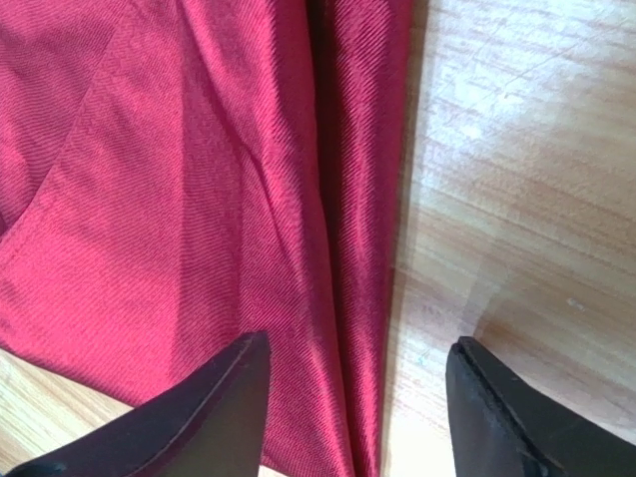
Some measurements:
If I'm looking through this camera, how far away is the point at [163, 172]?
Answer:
7.5 inches.
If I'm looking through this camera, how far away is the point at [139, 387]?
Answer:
9.5 inches.
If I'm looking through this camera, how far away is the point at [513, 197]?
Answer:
5.1 inches.
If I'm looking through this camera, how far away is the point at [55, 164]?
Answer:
8.6 inches.
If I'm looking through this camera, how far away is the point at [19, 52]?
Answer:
8.2 inches.
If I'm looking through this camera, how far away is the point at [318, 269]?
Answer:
6.0 inches.
